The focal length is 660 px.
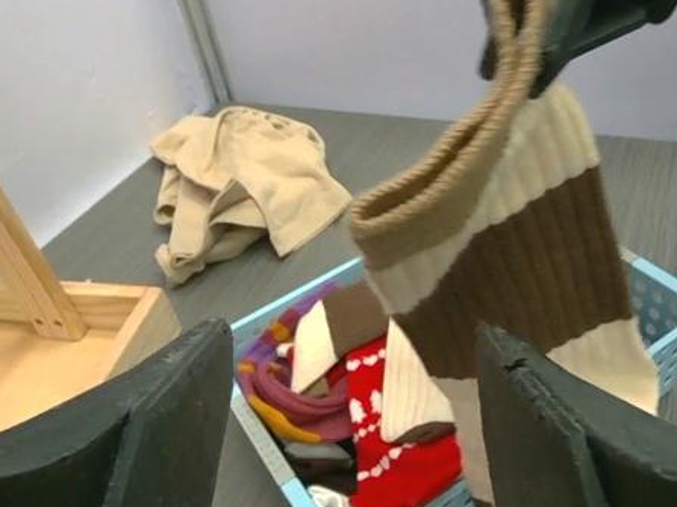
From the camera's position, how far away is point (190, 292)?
0.662m

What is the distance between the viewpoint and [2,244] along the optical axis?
1.836ft

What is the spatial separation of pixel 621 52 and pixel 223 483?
607mm

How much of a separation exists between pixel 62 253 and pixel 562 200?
70.2 centimetres

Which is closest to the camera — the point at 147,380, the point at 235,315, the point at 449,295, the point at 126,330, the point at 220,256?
the point at 147,380

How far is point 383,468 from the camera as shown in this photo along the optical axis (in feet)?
1.251

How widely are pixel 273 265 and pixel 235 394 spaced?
0.247 metres

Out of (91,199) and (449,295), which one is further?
(91,199)

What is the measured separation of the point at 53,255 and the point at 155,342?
0.256 metres

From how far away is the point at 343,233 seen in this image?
0.693 m

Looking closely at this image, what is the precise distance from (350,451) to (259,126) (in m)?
0.483

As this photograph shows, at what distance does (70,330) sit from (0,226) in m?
0.126

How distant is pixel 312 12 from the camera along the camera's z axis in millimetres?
870

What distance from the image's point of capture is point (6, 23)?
2.387 feet

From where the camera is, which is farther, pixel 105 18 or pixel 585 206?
pixel 105 18

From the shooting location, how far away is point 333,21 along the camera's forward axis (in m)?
0.860

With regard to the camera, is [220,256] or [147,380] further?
[220,256]

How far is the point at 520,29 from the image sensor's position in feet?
0.423

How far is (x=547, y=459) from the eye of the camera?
0.090m

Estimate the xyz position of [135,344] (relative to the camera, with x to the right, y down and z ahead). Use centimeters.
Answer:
(-17.0, 7.6, 55.5)

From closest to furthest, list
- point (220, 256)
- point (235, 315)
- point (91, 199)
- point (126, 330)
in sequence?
1. point (126, 330)
2. point (235, 315)
3. point (220, 256)
4. point (91, 199)

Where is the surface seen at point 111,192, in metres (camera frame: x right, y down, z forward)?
(-0.292, -0.078, 0.852)

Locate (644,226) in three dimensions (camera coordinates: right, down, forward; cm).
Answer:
(29.3, -2.6, 61.5)
